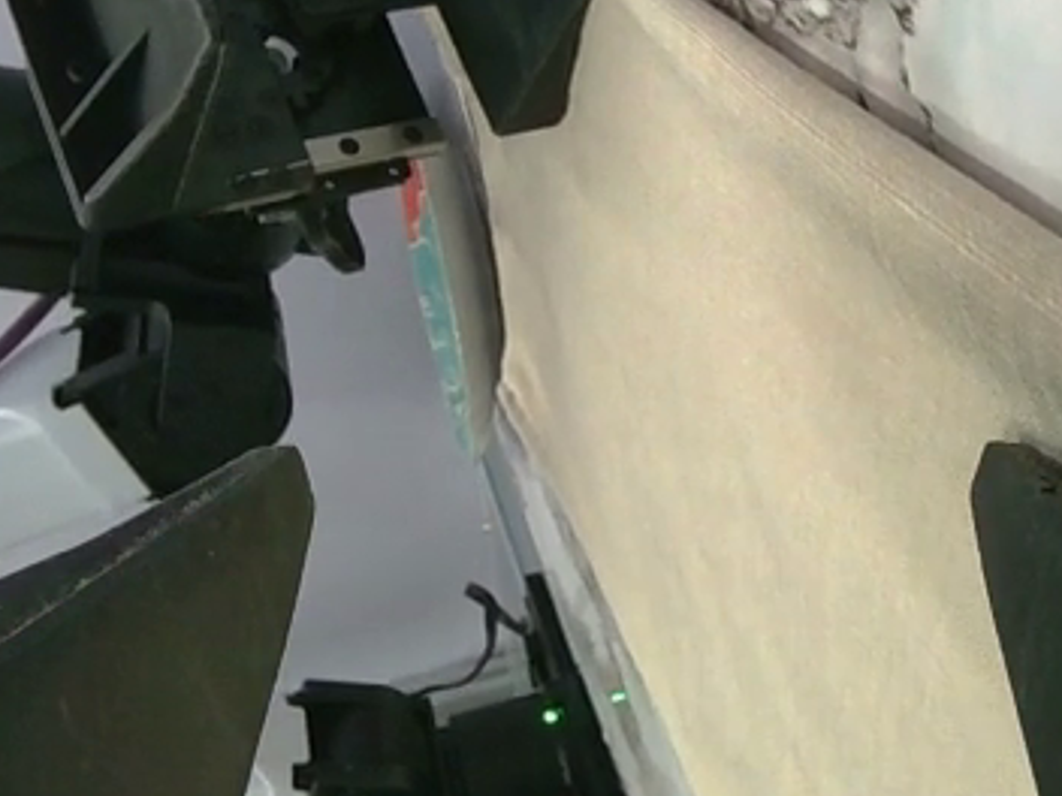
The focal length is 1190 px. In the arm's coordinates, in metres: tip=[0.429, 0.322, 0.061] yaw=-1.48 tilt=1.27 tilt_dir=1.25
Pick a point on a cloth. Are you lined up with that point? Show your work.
Cloth: at (776, 318)
Spot straight below the gripper: (944, 411)
Offset right in the image: about -0.060 m
Offset up in the image: about -0.015 m (measured in the arm's xy plane; from this camera angle, the point appears above the landing spot)
Image right, in the arm's axes = (cos(yaw), sin(yaw)) = (cos(-1.48), sin(-1.48)) = (0.091, -0.996)
Image up, in the arm's axes = (-sin(yaw), cos(yaw)) = (0.996, 0.091)
Move = offset right * image right + offset up * image up = -0.060 * (0.091, -0.996) + (-0.015) * (0.996, 0.091) = (-0.020, 0.058) m
Goal = tip + move = (0.429, 0.322) + (-0.020, 0.058) = (0.409, 0.380) m
Length of the move = sqrt((-0.020)^2 + 0.058^2) = 0.061 m
Lined up (within 0.02 m)? 0.061 >= 0.02, so no
